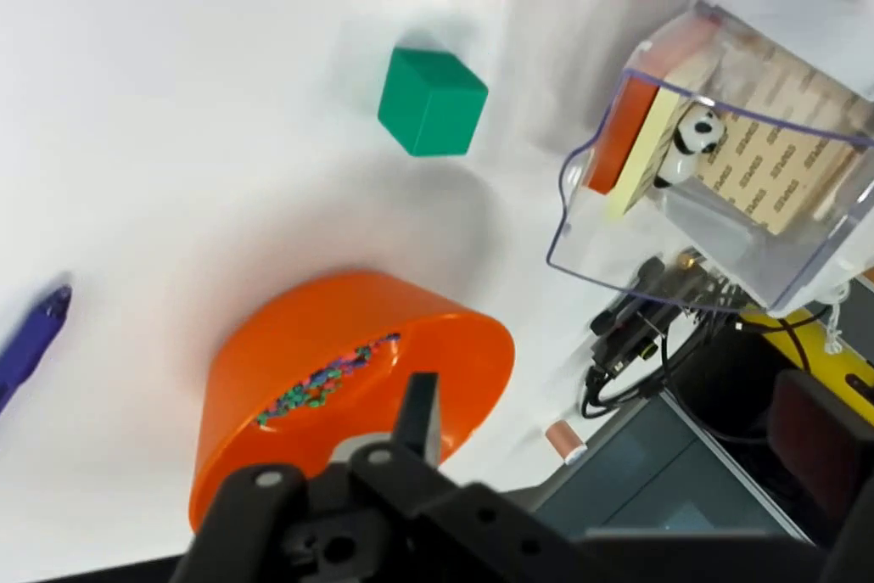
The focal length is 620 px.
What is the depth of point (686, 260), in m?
0.585
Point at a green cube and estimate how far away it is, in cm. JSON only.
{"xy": [433, 102], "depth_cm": 23.2}
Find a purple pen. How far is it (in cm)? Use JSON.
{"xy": [8, 366], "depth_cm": 22.6}
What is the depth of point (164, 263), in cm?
25.1
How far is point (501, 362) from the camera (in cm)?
34.2
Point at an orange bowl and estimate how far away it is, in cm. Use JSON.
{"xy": [284, 339], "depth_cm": 26.6}
